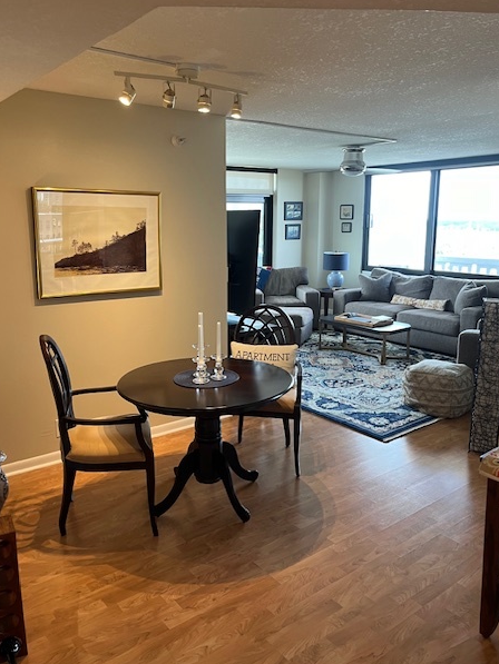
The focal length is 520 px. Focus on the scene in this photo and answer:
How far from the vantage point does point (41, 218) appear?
3223 millimetres

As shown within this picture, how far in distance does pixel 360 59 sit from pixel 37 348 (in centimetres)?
253

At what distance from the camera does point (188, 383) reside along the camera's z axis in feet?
9.47

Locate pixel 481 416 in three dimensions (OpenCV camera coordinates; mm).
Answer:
(1627, 593, 3683)

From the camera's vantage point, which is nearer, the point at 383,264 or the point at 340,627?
the point at 340,627

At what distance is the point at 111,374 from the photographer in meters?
3.72

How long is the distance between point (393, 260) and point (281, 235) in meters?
1.84

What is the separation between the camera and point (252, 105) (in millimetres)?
3629

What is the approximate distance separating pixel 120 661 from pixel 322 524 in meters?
1.26

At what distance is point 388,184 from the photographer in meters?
8.10

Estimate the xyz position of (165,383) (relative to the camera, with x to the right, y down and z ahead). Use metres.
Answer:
(-0.47, 0.28, 2.90)

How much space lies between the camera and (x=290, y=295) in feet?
25.8

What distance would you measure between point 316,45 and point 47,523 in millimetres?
2786

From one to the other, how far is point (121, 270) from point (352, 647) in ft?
8.62

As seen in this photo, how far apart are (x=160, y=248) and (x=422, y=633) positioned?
2.80 meters

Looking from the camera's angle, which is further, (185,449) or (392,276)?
(392,276)

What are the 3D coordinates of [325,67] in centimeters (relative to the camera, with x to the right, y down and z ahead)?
(40, -140, 275)

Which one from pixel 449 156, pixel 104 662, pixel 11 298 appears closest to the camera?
pixel 104 662

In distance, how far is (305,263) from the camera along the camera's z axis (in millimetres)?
9020

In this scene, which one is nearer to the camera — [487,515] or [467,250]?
[487,515]

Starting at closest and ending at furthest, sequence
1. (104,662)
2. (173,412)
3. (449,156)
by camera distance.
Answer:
(104,662), (173,412), (449,156)

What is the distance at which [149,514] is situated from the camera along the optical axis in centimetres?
284

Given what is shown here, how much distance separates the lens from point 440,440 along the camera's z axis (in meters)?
3.96
